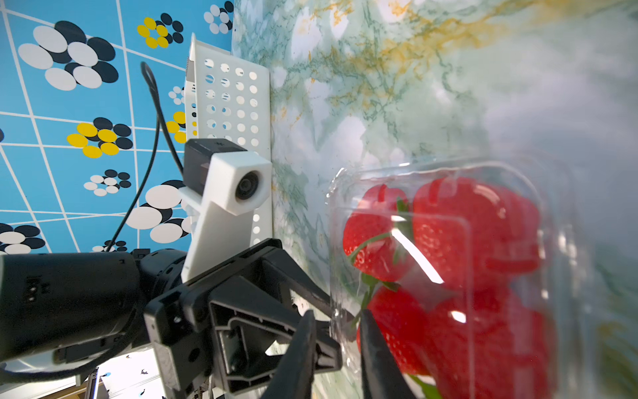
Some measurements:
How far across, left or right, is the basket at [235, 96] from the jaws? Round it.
4in left

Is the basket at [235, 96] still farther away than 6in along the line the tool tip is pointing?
Yes

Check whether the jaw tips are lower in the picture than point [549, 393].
No

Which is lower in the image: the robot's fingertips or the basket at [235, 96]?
The robot's fingertips

